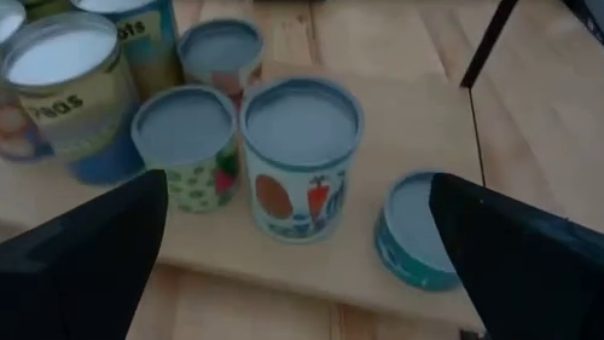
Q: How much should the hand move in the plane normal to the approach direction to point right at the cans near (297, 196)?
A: Right 0.2 centimeters, down 5.1 centimeters
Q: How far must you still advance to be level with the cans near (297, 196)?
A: 8.8 centimeters
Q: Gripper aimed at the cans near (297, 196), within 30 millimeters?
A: No
